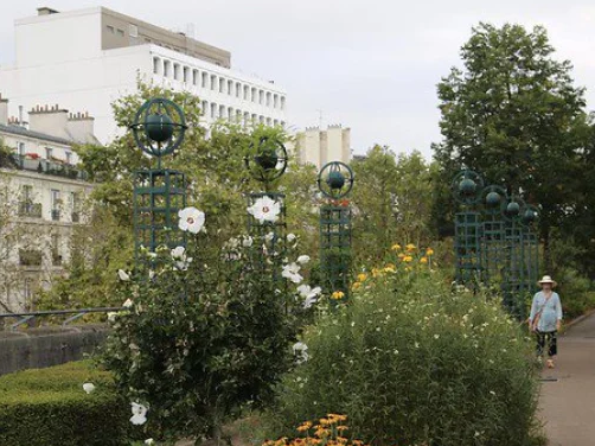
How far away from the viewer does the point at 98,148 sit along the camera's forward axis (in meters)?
32.9

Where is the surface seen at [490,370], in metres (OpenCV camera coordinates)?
(1.63, 1.25, 8.52)

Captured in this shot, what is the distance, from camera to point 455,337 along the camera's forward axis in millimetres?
8517

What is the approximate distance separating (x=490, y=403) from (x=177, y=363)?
3367 mm

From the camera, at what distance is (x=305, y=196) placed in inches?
2328

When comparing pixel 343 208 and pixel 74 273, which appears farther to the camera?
pixel 74 273

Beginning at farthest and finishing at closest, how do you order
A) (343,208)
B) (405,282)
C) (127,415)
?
(343,208) → (405,282) → (127,415)

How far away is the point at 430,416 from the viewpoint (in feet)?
26.5

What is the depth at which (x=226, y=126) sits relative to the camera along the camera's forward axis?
3525cm

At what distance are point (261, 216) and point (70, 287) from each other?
2637cm

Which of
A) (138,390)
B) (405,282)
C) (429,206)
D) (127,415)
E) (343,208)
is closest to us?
(138,390)

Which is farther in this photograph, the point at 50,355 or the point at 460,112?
the point at 460,112

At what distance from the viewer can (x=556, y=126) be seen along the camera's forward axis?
124 feet

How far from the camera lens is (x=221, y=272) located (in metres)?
6.14

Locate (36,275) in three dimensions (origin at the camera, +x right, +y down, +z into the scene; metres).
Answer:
(-12.41, 2.51, 48.68)

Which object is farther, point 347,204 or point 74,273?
point 74,273

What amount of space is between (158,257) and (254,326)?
0.71 metres

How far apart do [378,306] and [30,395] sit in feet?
11.5

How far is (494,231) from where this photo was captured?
71.9ft

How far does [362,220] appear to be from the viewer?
45403mm

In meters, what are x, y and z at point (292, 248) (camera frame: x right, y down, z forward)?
(-0.04, 0.17, 6.73)

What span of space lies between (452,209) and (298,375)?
110 ft

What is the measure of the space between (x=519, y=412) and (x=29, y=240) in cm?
2718
